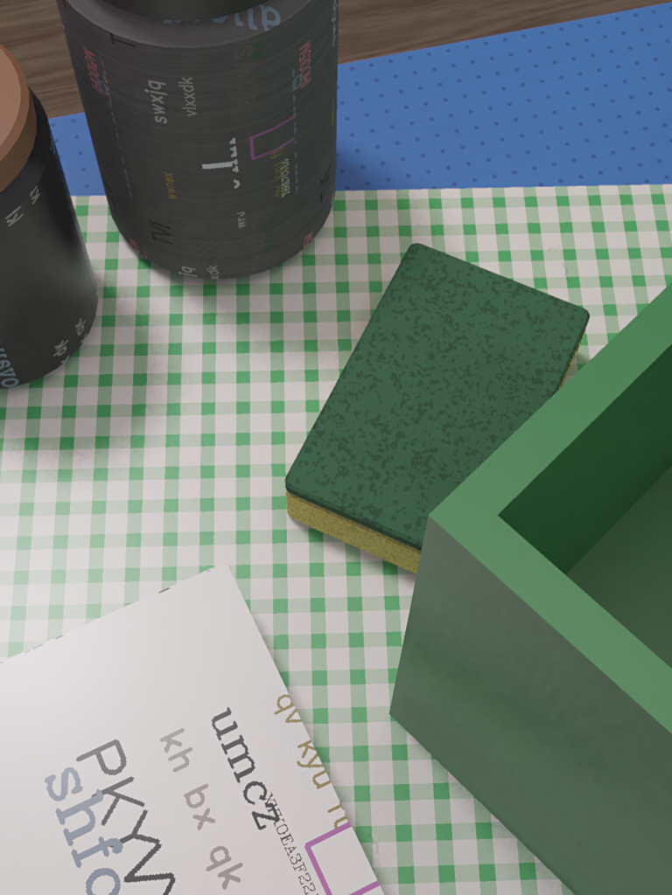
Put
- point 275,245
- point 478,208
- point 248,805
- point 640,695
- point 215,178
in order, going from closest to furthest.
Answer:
point 640,695 → point 248,805 → point 215,178 → point 275,245 → point 478,208

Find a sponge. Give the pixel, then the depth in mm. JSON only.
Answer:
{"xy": [428, 399], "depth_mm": 427}

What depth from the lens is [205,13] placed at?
35.7cm

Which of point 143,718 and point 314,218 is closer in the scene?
point 143,718

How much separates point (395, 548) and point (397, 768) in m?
0.070

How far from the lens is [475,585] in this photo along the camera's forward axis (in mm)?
265

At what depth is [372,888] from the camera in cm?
35.8

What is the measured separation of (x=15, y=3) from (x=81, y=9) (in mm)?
358

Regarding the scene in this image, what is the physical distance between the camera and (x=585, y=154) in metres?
0.509

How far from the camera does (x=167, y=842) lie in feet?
1.189

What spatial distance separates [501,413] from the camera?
42.6cm

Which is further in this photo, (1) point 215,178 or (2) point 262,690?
(1) point 215,178

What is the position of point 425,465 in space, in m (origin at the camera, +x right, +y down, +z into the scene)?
(0.029, 0.006, 0.417)

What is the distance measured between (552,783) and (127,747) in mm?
126

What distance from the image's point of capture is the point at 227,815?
36.6 centimetres

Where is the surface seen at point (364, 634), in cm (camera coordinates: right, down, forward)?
(0.9, 6.2, 42.3)

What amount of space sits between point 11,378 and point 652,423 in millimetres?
227

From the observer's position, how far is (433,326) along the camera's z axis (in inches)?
17.31
